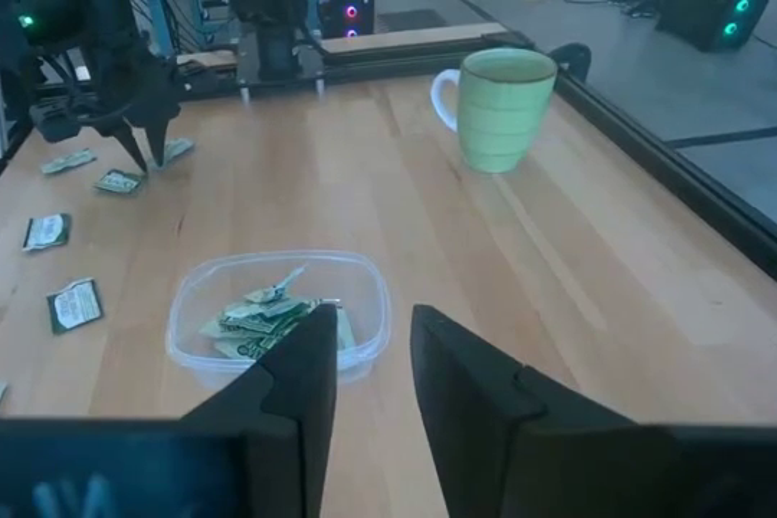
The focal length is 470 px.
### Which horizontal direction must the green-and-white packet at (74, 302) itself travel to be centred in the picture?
right

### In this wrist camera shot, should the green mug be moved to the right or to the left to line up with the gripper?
left

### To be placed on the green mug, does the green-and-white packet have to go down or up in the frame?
up

